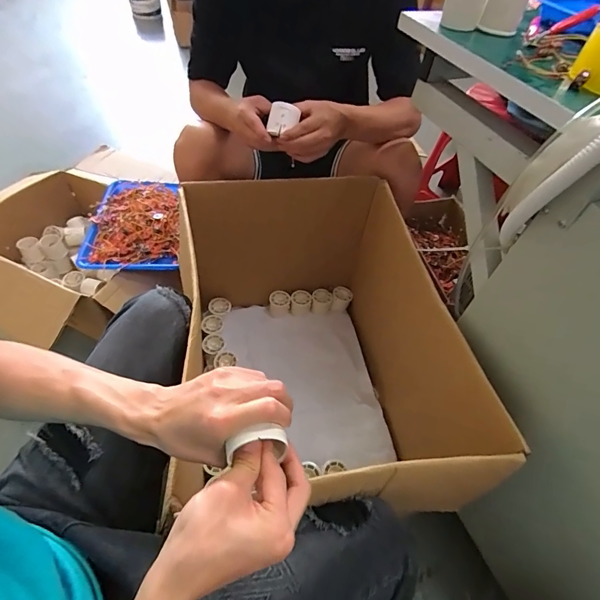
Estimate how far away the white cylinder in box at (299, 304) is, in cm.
101.0
